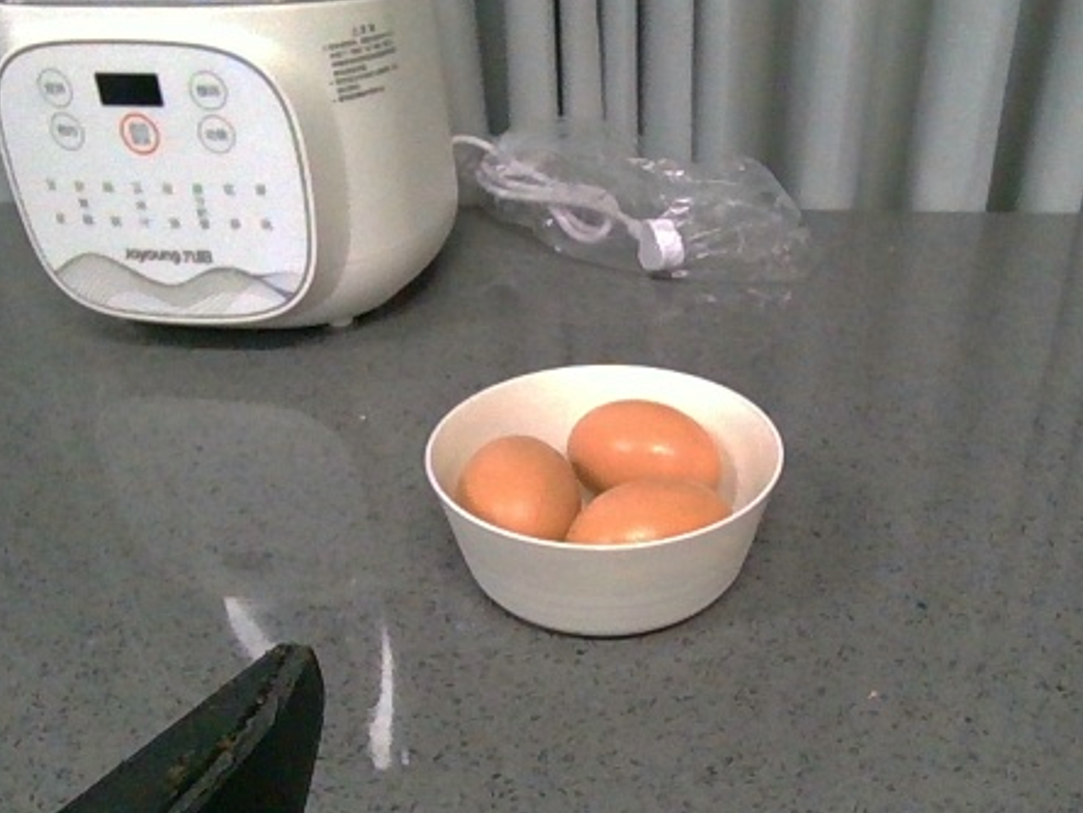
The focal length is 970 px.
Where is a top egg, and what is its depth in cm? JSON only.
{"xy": [624, 441], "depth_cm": 34.4}
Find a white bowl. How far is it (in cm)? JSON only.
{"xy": [602, 590], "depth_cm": 28.8}
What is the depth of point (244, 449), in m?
0.416
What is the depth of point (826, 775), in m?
0.261
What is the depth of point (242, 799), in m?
0.084
